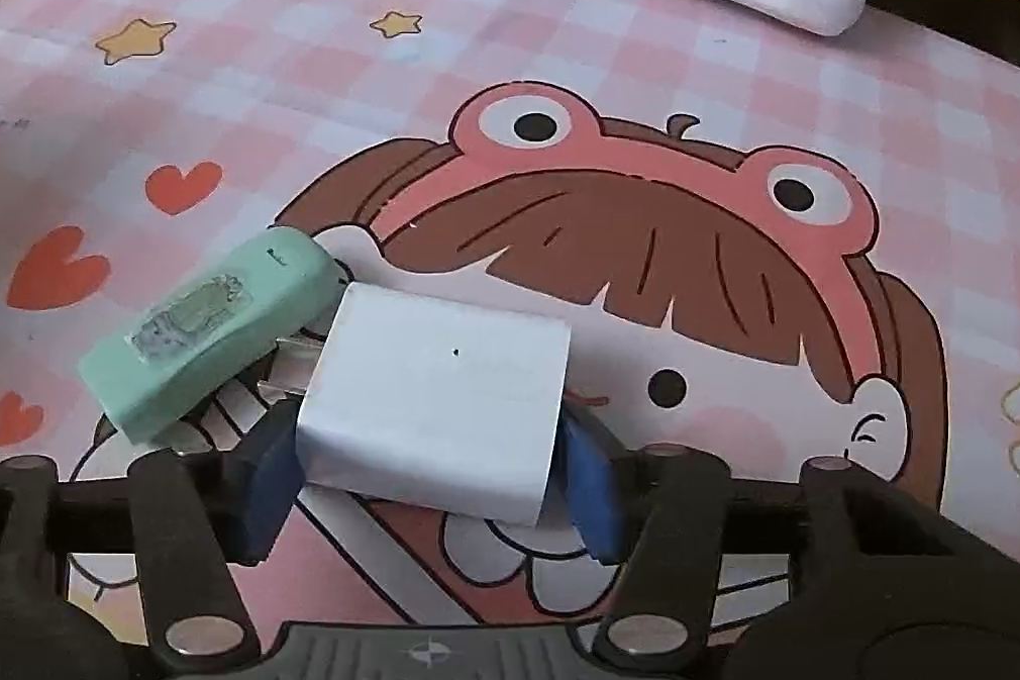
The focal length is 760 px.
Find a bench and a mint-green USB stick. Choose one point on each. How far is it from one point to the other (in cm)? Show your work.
Bench: at (654, 92), depth ≈ 25.5 cm
Mint-green USB stick: at (210, 340), depth ≈ 16.6 cm
Difference in the image plane ≈ 15.0 cm
Depth difference = 25.5 − 16.6 = 8.9 cm
Total distance = √(difference in the image plane² + depth difference²) = √(15.0² + 8.9²) = 17.4 cm
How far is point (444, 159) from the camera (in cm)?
23.5
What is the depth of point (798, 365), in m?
0.177
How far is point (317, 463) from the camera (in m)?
0.136
